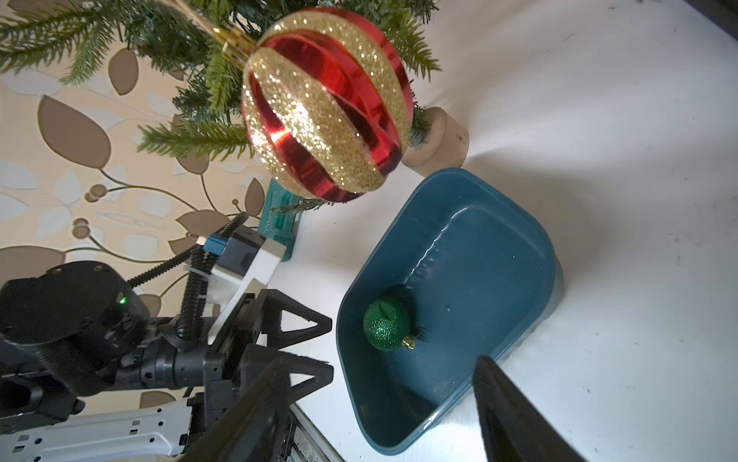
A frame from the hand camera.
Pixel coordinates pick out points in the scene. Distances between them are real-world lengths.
d(pixel x=664, y=79, pixel x=224, y=211): 89.7 centimetres
pixel x=316, y=125 depth (from camera): 9.2 centimetres
farther of pixel x=463, y=183 and pixel x=224, y=211: pixel x=224, y=211
distance camera to pixel x=376, y=385: 32.2 centimetres
distance from camera to pixel x=600, y=191: 20.7 centimetres
depth at pixel x=421, y=259: 33.6 centimetres
distance between pixel x=316, y=125 and pixel x=421, y=259: 26.8 centimetres
